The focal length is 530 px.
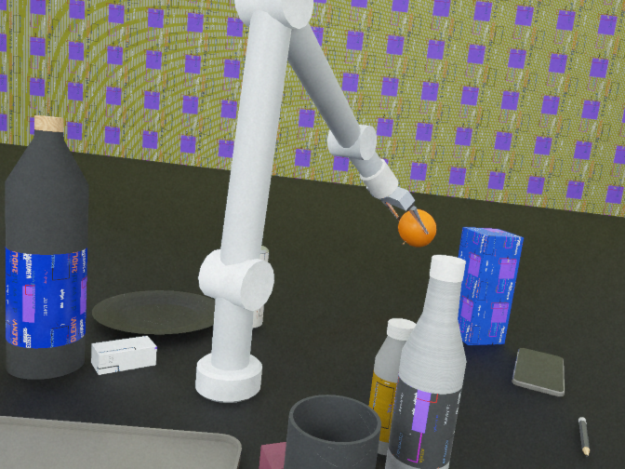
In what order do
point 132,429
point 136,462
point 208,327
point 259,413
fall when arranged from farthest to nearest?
point 208,327
point 259,413
point 132,429
point 136,462

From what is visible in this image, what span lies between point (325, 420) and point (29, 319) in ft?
1.306

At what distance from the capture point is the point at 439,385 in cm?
46.3

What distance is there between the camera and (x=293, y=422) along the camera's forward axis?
40.1cm

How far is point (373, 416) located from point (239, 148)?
0.336 metres

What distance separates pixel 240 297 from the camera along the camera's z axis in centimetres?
61.1

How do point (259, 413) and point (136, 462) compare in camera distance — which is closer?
point (136, 462)

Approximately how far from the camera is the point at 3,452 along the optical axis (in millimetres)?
514

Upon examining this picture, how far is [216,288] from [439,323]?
27.9cm

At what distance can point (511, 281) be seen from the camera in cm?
89.4

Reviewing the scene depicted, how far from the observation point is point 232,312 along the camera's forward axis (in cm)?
63.4

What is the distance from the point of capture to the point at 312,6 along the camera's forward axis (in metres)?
0.614

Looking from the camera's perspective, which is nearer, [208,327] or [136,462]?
[136,462]

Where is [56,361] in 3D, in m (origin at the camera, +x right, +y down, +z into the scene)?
(-0.311, 0.155, 0.664)

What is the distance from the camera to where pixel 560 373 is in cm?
79.6

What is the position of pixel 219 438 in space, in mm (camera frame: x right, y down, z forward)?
(-96, 213, 558)

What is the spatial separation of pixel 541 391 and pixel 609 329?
1.386 ft

